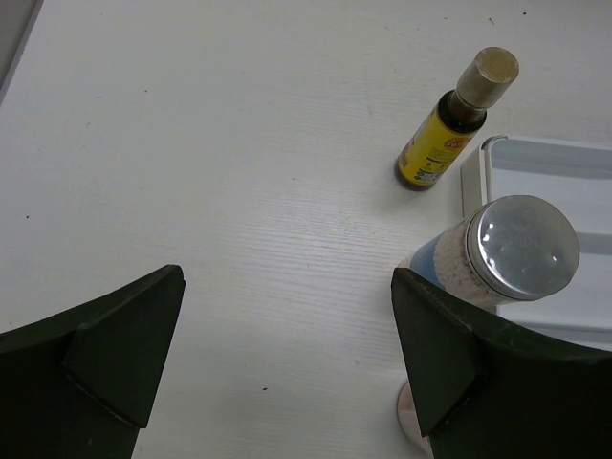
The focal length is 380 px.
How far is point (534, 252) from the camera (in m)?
0.20
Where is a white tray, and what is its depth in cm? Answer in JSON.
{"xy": [568, 174], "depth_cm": 36.6}
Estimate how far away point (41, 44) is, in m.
0.39
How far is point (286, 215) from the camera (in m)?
0.35
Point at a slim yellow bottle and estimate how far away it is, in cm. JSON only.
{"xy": [457, 117], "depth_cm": 26.1}
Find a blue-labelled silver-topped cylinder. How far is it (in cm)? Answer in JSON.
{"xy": [511, 252], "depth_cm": 19.4}
